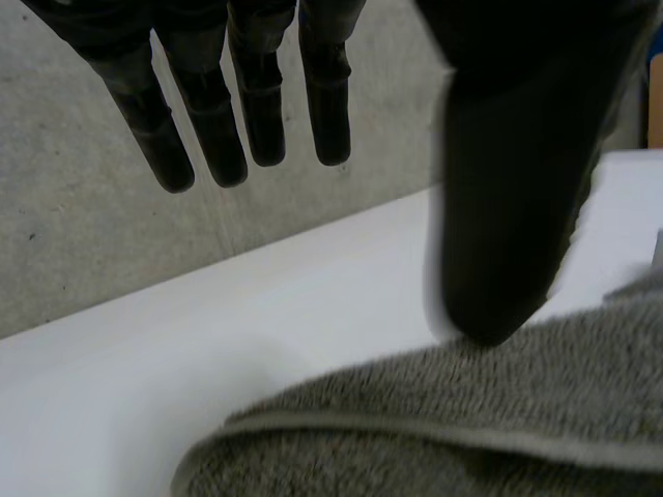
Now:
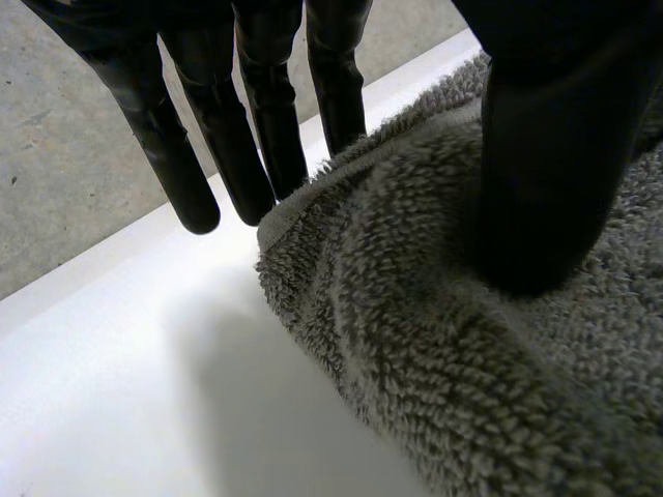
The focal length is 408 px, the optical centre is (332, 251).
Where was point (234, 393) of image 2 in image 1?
out of view
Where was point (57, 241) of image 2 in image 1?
[53, 299]
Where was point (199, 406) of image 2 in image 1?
out of view
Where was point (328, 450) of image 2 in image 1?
out of view
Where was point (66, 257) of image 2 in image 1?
[57, 315]
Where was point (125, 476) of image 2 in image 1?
out of view
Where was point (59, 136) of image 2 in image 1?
[86, 204]
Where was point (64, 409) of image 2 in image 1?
out of view
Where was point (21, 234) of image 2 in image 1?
[21, 287]
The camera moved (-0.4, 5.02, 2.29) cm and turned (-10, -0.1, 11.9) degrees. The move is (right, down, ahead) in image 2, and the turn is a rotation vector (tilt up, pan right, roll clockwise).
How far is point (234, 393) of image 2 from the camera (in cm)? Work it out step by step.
In image 1: out of view, so can't triangulate
Estimated depth ≈ 20.8 cm
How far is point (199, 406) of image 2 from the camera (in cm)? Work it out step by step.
In image 1: out of view, so can't triangulate
Estimated depth ≈ 20.8 cm
